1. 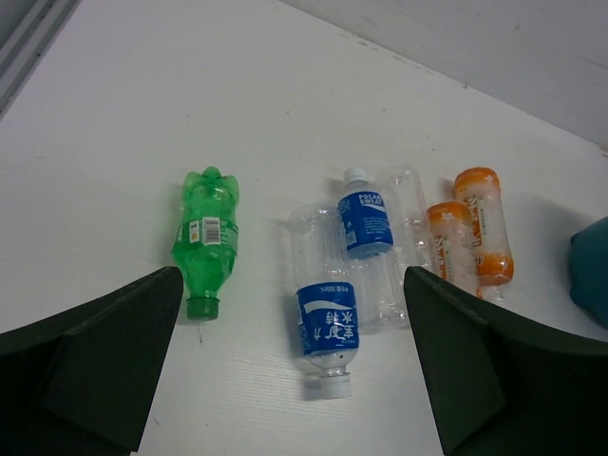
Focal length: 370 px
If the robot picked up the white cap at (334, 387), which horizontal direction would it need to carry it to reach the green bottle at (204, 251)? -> Left.
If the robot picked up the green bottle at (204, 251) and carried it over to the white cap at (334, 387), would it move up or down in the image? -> Down.
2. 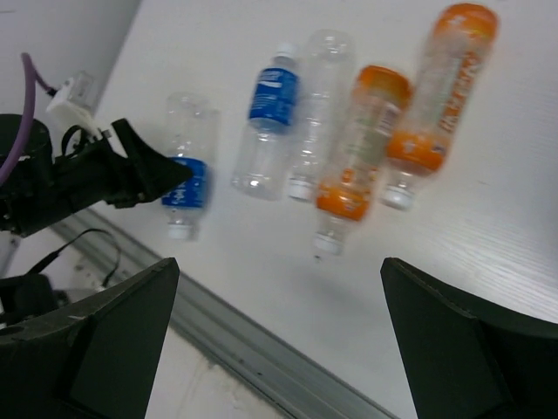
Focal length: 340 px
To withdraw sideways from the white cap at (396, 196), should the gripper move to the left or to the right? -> Left.
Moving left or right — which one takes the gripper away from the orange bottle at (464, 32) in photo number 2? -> Left.
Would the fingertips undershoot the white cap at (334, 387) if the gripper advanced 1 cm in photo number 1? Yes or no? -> Yes.
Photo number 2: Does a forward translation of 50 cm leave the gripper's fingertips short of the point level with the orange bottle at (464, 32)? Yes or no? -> No.
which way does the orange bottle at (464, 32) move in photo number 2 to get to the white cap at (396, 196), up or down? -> Down.
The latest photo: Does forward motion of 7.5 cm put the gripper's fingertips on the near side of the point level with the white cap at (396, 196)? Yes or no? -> Yes.
